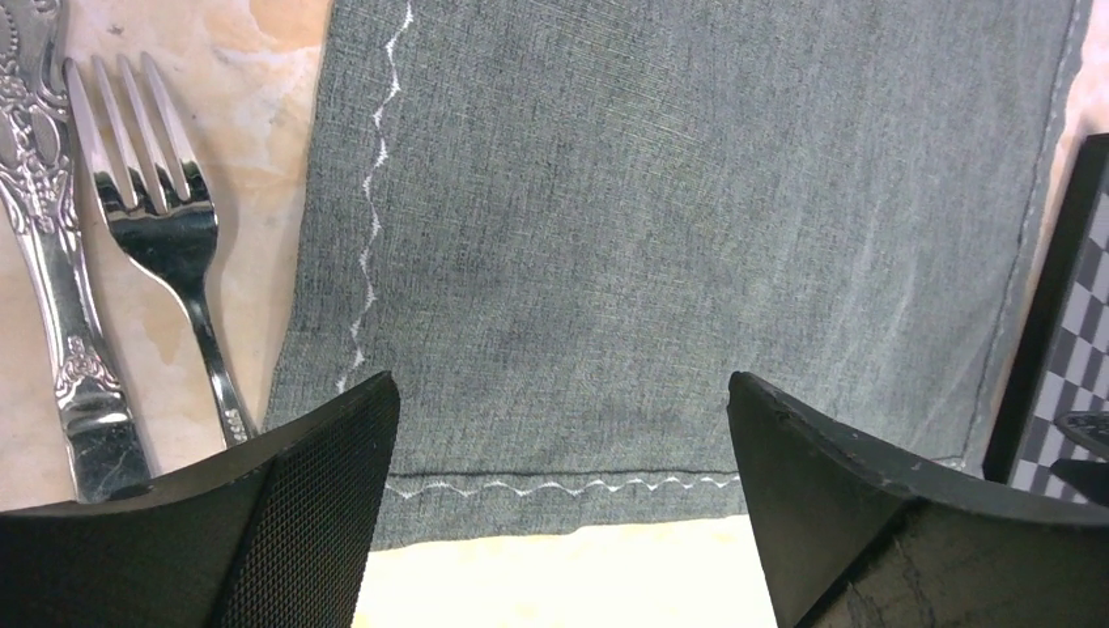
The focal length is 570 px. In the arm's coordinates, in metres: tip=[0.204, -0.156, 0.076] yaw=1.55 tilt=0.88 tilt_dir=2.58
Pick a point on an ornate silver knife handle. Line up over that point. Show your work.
Ornate silver knife handle: at (109, 467)
Going straight down, the gripper lands at: (469, 345)
Gap right in the picture: about -0.106 m
Gap up in the picture: about -0.022 m
Picture right, in the arm's axes = (cos(yaw), sin(yaw)) = (cos(1.55), sin(1.55)) = (0.021, 1.000)
Picture up, in the arm's axes = (-sin(yaw), cos(yaw)) = (-1.000, 0.021)
Move = gap right * picture right + gap up * picture up = -0.106 * (0.021, 1.000) + (-0.022) * (-1.000, 0.021) = (0.020, -0.106) m
New position = tip + move = (0.204, -0.156) + (0.020, -0.106) = (0.224, -0.262) m
Distance to move = sqrt(0.020^2 + (-0.106)^2) = 0.108 m
Lined up to begin with (within 0.02 m)? 0.108 >= 0.02, so no
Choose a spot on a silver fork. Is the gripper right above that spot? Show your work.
Silver fork: at (160, 215)
Going straight down, the gripper lands at: (469, 345)
Gap right in the picture: about -0.088 m
Gap up in the picture: about 0.045 m
Picture right, in the arm's axes = (cos(yaw), sin(yaw)) = (cos(1.55), sin(1.55)) = (0.021, 1.000)
Picture up, in the arm's axes = (-sin(yaw), cos(yaw)) = (-1.000, 0.021)
Move = gap right * picture right + gap up * picture up = -0.088 * (0.021, 1.000) + 0.045 * (-1.000, 0.021) = (-0.047, -0.087) m
New position = tip + move = (0.204, -0.156) + (-0.047, -0.087) = (0.157, -0.243) m
Distance to move = sqrt((-0.047)^2 + (-0.087)^2) = 0.099 m
Lined up (within 0.02 m)? 0.099 >= 0.02, so no
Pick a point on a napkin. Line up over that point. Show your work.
Napkin: at (653, 196)
Going straight down, the gripper lands at: (469, 345)
Gap right in the picture: about 0.081 m
Gap up in the picture: about 0.056 m
Picture right, in the arm's axes = (cos(yaw), sin(yaw)) = (cos(1.55), sin(1.55)) = (0.021, 1.000)
Picture up, in the arm's axes = (-sin(yaw), cos(yaw)) = (-1.000, 0.021)
Move = gap right * picture right + gap up * picture up = 0.081 * (0.021, 1.000) + 0.056 * (-1.000, 0.021) = (-0.054, 0.082) m
New position = tip + move = (0.204, -0.156) + (-0.054, 0.082) = (0.150, -0.074) m
Distance to move = sqrt((-0.054)^2 + 0.082^2) = 0.098 m
Lined up to begin with (within 0.02 m)? 0.098 >= 0.02, so no
